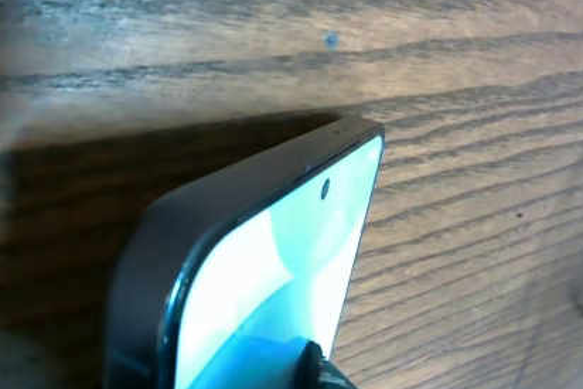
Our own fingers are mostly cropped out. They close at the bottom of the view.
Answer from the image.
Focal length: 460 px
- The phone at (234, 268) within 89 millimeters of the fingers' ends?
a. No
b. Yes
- b
